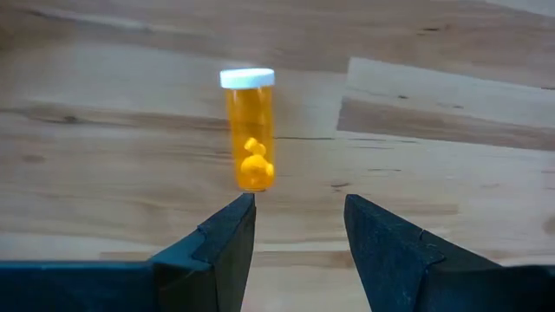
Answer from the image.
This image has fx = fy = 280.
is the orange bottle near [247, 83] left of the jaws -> Yep.
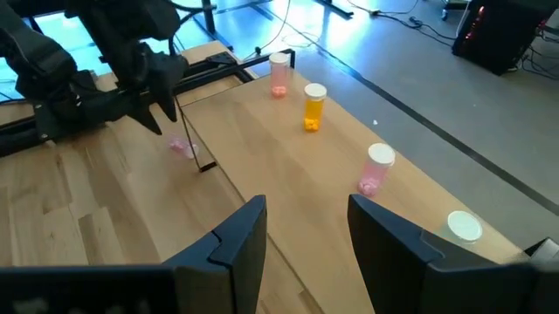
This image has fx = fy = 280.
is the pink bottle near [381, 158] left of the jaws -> Nope.
